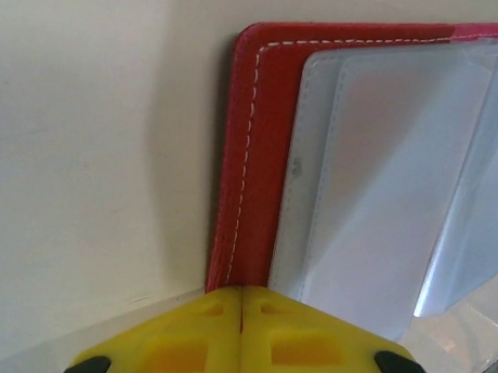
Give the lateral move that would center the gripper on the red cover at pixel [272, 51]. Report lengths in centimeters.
right: 0.5 centimeters
